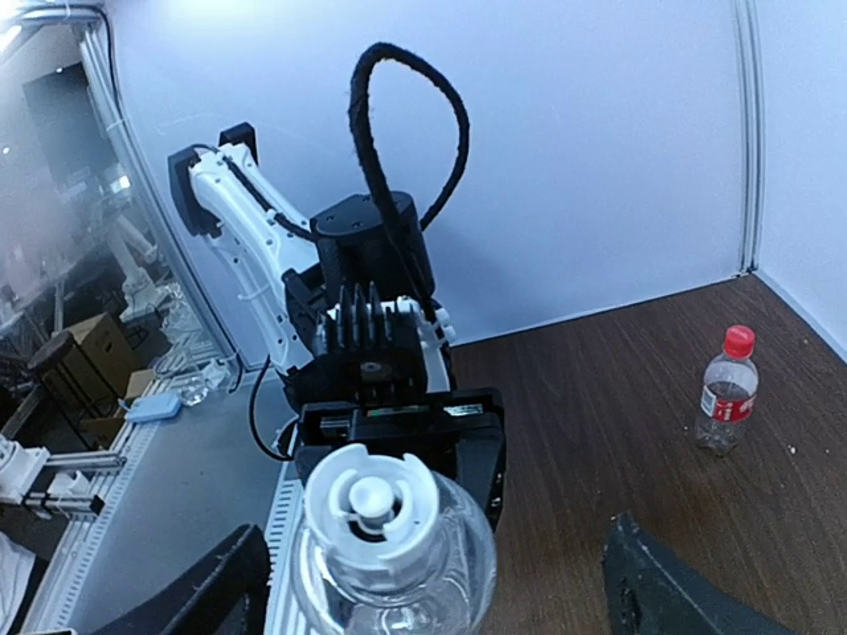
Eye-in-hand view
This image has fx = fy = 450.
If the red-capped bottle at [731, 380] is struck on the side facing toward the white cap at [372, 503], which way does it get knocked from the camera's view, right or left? right
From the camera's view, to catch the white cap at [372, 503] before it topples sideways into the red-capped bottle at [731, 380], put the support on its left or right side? right
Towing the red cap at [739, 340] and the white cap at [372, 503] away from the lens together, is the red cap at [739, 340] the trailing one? no
